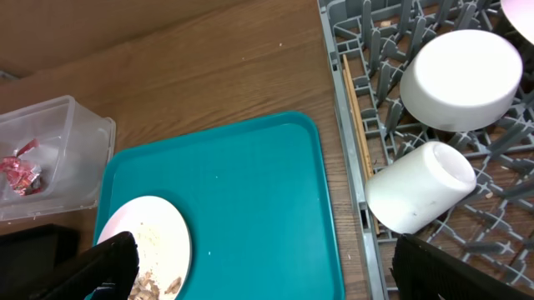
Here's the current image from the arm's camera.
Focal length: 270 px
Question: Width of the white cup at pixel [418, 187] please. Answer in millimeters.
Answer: 63 millimeters

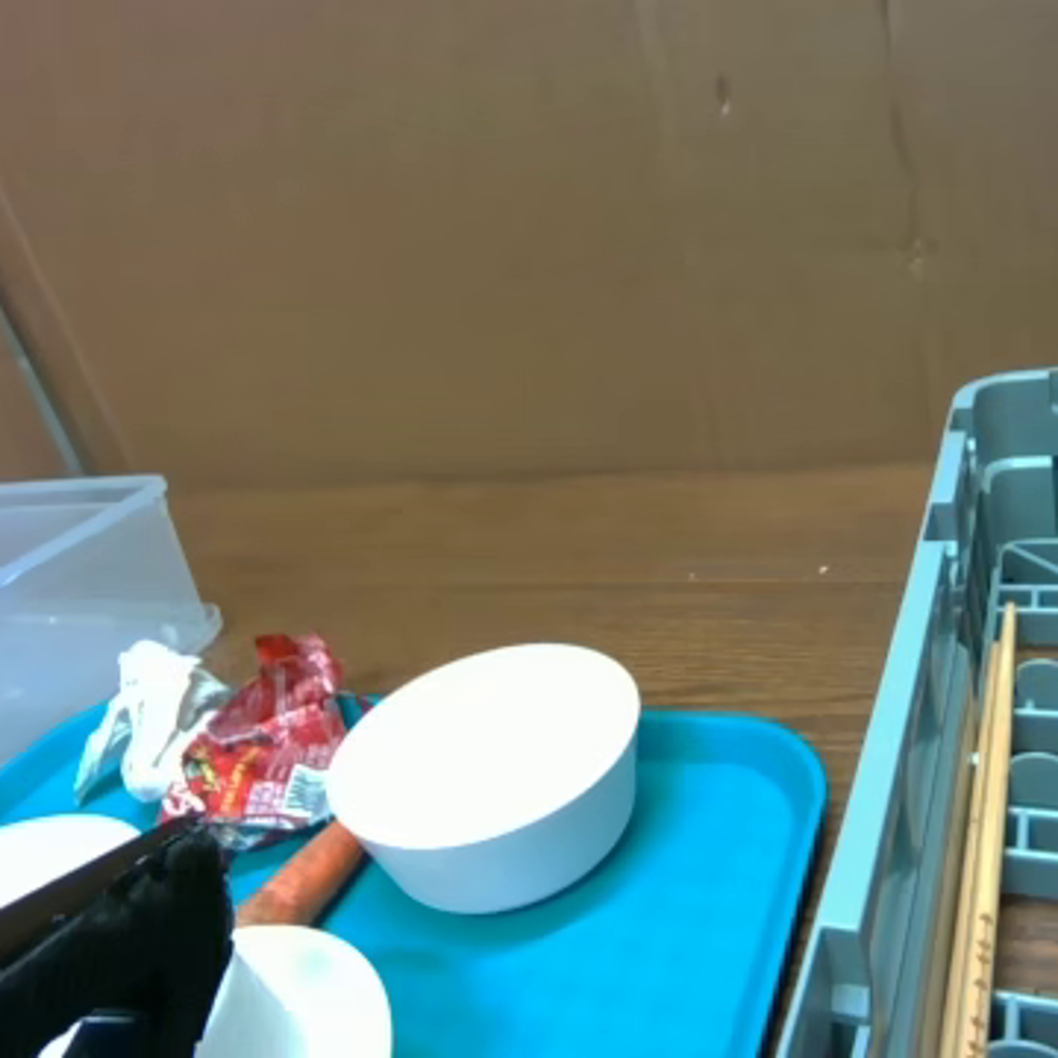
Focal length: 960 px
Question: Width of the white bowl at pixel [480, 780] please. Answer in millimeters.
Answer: 106 millimeters

